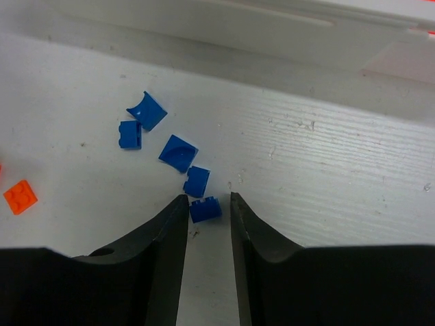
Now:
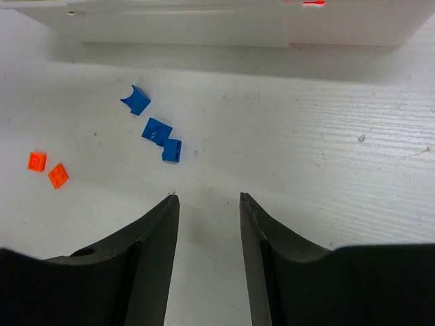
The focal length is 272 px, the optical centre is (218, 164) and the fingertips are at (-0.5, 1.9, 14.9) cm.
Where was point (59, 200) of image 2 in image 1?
[21, 230]
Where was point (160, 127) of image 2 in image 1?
[186, 148]
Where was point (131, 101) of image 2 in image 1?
[140, 112]
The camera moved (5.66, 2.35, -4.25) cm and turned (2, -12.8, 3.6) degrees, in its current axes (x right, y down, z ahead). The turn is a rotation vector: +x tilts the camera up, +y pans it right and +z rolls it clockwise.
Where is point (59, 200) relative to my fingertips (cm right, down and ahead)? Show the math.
In image 1: (21, 230)
Lens distortion: small
With the camera's turn undone = (21, 230) rotated by (-2, 12.8, -3.6) degrees = (105, 241)
Shift in x = 105 − 59 = 46 px
Pixels from centre = 105 − 218 = -113 px
Depth = (focal length × move right − pixels from centre × move ahead) / shift = (272 × 5.66 − (-113) × (-4.25)) / 46 = (1539.52 − 480.25) / 46 = 1059.27 / 46 = 23.0 cm
Right of the camera ≈ -13.6 cm
Down from the camera ≈ 3.0 cm
From the fingertips = (right, down, depth) − fingertips = (-13.6, 3.0, 23.0) − (-0.5, 1.9, 14.9) = (-13.1, 1.1, 8.1) cm
Is that point where the fingertips would close? no
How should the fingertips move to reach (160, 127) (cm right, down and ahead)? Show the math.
In image 1: (186, 148)
Lens distortion: small
With the camera's turn undone = (186, 148) rotated by (-2, 12.8, -3.6) degrees = (246, 158)
Shift in x = 246 − 160 = 86 px
Pixels from centre = 246 − 218 = 28 px
Depth = (focal length × move right − pixels from centre × move ahead) / shift = (272 × 5.66 − 28 × (-4.25)) / 86 = (1539.52 − (-119)) / 86 = 1658.52 / 86 = 19.3 cm
Right of the camera = (x − centre x) × depth / focal length = (160 − 218) × 19.3 / 272 = -4.1 cm
Down from the camera = (y − centre y) × depth / focal length = (127 − 164) × 19.3 / 272 = -2.6 cm
From the fingertips = (right, down, depth) − fingertips = (-4.1, -2.6, 19.3) − (-0.5, 1.9, 14.9) = (-3.6, -4.5, 4.4) cm
Is that point where the fingertips would close? no
